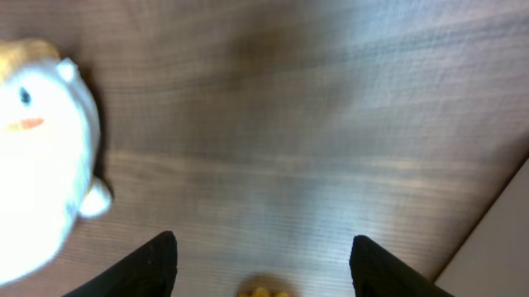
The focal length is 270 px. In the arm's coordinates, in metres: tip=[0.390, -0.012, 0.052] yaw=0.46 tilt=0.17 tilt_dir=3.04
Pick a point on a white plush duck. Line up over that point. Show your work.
White plush duck: at (52, 190)
Where the gripper would land: (279, 171)
Gap right in the image ≈ -0.109 m
Gap up in the image ≈ 0.000 m
Image right, in the arm's axes = (cos(yaw), sin(yaw)) = (cos(0.46), sin(0.46)) = (0.896, 0.444)
Image up, in the arm's axes = (-sin(yaw), cos(yaw)) = (-0.444, 0.896)
Move = gap right × image right + gap up × image up = -0.109 × (0.896, 0.444) + 0.000 × (-0.444, 0.896) = (-0.098, -0.048) m
New position = tip + move = (0.390, -0.012) + (-0.098, -0.048) = (0.292, -0.060) m
Length of the move = √((-0.098)² + (-0.048)²) = 0.109 m
Already lined up (within 0.02 m)? 0.109 ≥ 0.02, so no
